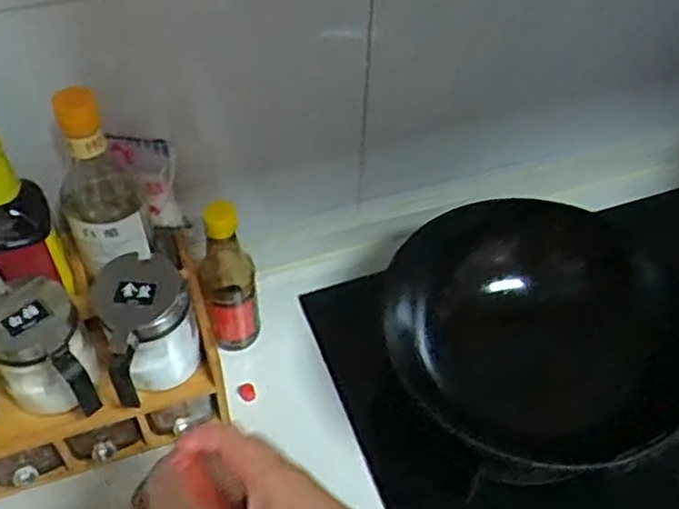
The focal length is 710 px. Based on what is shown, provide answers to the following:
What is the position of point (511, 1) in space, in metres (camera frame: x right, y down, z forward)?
(0.256, -0.377, 1.057)

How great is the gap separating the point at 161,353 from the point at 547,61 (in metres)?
0.763

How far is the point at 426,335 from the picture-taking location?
0.641 m

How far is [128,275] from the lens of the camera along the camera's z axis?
0.582 m

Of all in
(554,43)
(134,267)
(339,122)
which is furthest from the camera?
(554,43)

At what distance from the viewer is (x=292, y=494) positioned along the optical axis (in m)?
0.431

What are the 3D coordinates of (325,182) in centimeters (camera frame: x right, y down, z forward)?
(-1.7, -9.2, 91.1)

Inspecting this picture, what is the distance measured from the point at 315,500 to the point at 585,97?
0.844 metres

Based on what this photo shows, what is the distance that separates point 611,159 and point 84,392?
0.907 meters

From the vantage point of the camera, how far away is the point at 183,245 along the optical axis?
698 mm

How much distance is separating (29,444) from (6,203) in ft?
0.695

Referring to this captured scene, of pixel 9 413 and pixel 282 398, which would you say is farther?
pixel 282 398

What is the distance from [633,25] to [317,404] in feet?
2.001

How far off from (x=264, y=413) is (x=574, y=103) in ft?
2.299

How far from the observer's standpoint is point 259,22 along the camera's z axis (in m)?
0.855

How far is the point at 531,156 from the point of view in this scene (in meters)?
1.261

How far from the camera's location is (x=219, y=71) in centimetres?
91.6

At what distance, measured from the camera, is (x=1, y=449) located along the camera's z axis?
619 millimetres

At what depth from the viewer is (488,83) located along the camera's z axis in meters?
1.219

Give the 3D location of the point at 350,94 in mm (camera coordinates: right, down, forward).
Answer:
(13, -186, 825)

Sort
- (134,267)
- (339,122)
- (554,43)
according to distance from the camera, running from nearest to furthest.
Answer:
(134,267) < (339,122) < (554,43)

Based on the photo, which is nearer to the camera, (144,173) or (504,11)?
(144,173)

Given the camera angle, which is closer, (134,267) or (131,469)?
(134,267)
